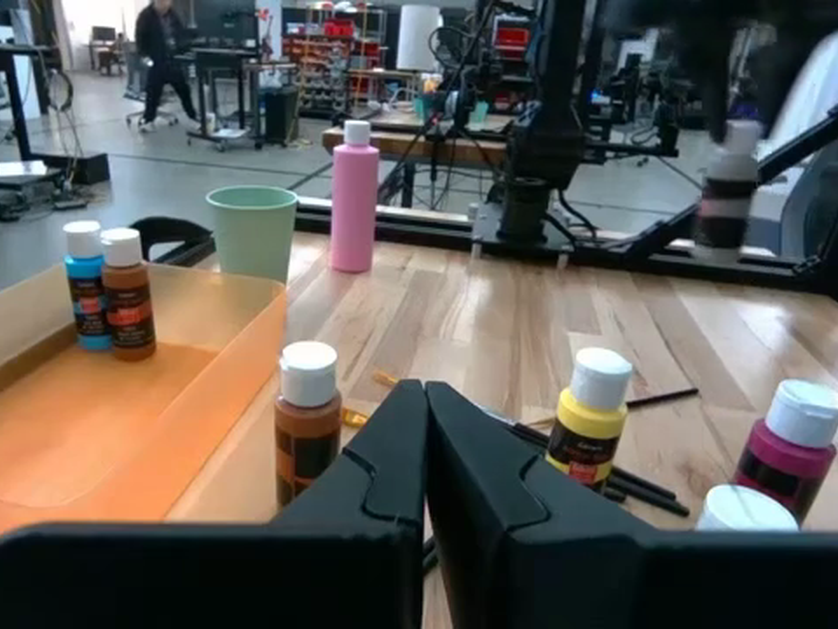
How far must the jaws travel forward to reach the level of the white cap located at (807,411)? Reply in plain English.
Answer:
Looks like 5.0 inches.
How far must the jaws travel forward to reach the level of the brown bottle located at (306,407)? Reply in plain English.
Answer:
Looks like 5.5 inches.
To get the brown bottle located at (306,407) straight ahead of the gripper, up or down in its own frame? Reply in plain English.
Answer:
You'd move down.
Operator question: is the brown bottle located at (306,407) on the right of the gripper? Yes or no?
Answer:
no
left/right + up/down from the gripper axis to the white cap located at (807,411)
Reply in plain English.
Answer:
Move the gripper 7.4 inches right and 2.8 inches down.
